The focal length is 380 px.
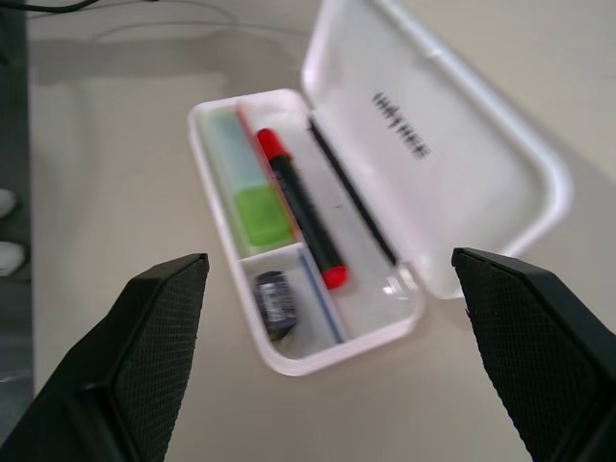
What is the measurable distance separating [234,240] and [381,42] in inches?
5.71

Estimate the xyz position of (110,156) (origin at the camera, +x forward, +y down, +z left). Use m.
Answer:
(0.278, -0.054, 0.141)

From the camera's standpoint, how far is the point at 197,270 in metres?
0.095

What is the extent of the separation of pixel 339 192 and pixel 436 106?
87 millimetres

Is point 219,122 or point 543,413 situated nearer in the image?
point 543,413

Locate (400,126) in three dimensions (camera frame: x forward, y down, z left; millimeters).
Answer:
(216, -59, -56)

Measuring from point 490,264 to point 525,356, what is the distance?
0.86 inches

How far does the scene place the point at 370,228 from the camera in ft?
0.782

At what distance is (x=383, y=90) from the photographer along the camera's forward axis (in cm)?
22.3

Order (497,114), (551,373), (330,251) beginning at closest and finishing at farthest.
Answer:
(551,373)
(497,114)
(330,251)

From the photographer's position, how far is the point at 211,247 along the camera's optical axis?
0.240 meters

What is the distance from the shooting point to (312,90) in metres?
0.286

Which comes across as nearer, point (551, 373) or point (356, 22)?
point (551, 373)

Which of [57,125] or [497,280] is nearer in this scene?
[497,280]

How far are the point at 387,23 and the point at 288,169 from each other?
0.330 ft

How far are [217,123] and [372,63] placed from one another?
0.404 feet

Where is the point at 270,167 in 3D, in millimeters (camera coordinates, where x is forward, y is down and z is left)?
(248, -40, 21)

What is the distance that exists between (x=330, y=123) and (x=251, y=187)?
0.082 metres

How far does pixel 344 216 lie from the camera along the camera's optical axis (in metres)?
0.246

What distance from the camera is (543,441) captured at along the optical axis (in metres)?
0.067

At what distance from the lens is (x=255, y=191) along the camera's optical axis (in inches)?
9.25

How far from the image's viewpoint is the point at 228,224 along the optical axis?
24.3 cm

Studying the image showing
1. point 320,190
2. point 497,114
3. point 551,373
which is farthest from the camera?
point 320,190
